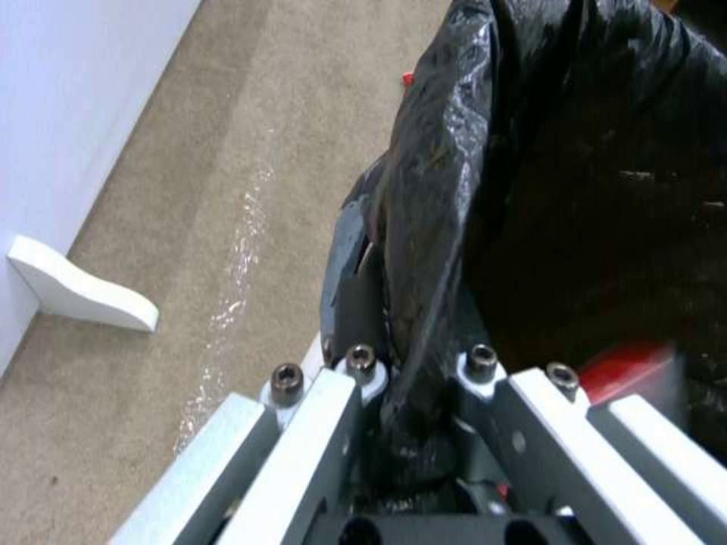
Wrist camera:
Query: Is the spot at (335, 484) at less than 0.056 metres from the camera? Return JSON.
Result: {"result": false}
Query: Is the spot at (265, 487) at less than 0.09 metres from the camera? Return JSON.
Result: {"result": true}
Query: Is the spot at (190, 394) at less than 0.3 metres from the camera? Return JSON.
Result: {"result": false}
Query: Is the spot at (678, 360) at less than 0.08 metres from the camera? Return JSON.
Result: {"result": false}
Query: Is the spot at (504, 222) at less than 0.3 metres from the camera? Return JSON.
Result: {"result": true}
Query: Is the spot at (47, 135) at less than 0.3 metres from the camera? Return JSON.
Result: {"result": false}
Query: Is the spot at (176, 502) nearer than 0.05 metres to the camera or not? Return JSON.
Result: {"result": false}
